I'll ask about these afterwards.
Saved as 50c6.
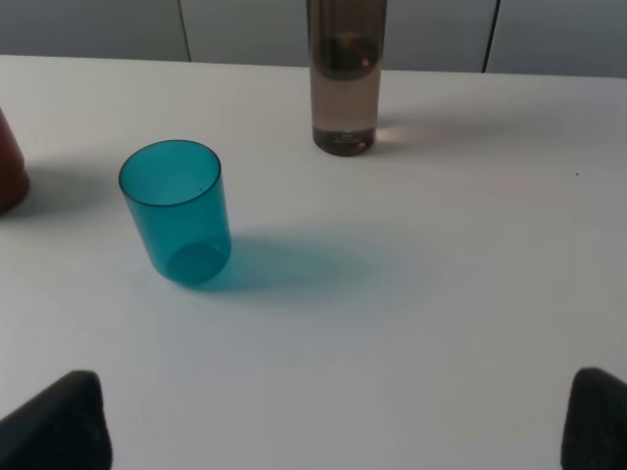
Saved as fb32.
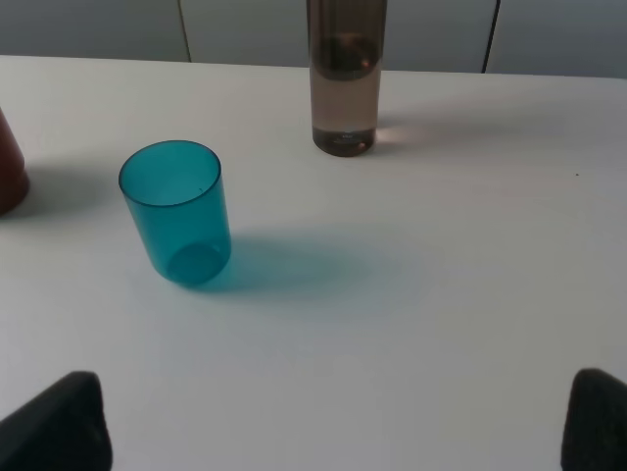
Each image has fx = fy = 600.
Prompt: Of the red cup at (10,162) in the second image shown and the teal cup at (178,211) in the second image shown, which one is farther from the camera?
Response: the red cup

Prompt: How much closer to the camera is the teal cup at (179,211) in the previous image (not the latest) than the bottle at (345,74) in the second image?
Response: 11.3 cm

